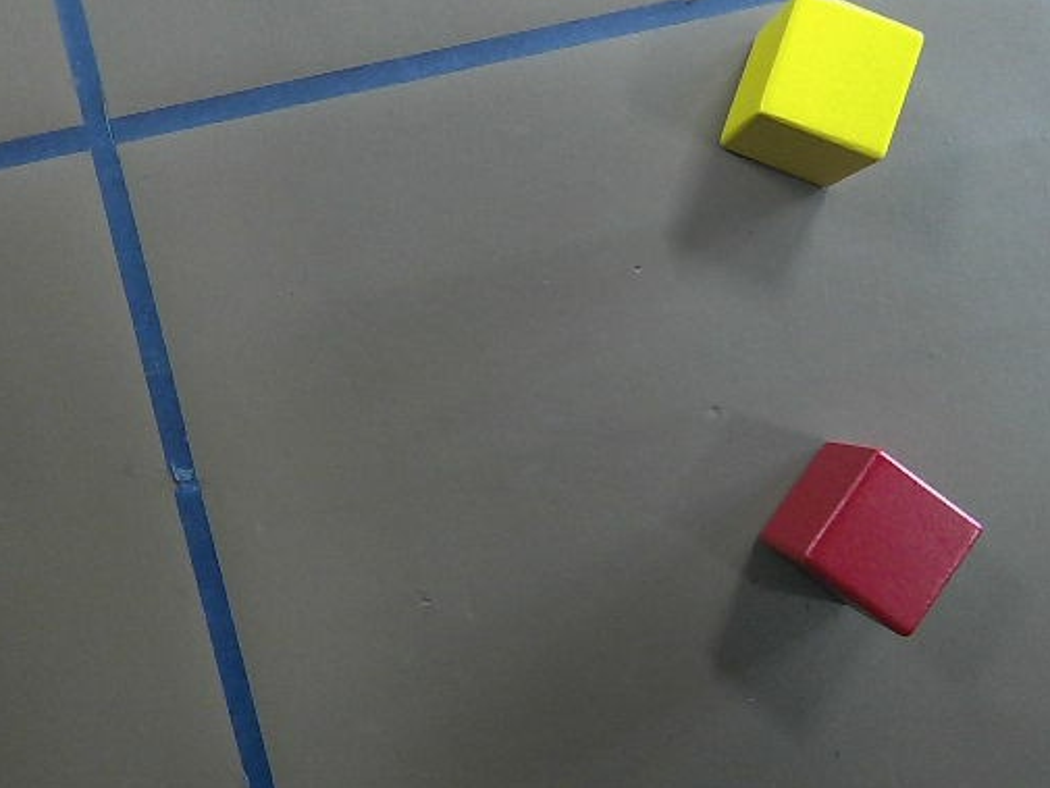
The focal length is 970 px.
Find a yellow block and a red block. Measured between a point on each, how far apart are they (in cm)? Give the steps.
Yellow block: pixel (814, 113), depth ≈ 34.0 cm
Red block: pixel (861, 520), depth ≈ 34.0 cm
Difference in the image plane ≈ 14.4 cm
Depth difference = 34.0 − 34.0 = 0.0 cm
Straight-line distance = √(difference in the image plane² + depth difference²) = √(14.4² + 0.0²) = 14.4 cm
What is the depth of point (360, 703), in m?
0.37
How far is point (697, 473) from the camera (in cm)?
38.4
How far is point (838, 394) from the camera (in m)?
0.39
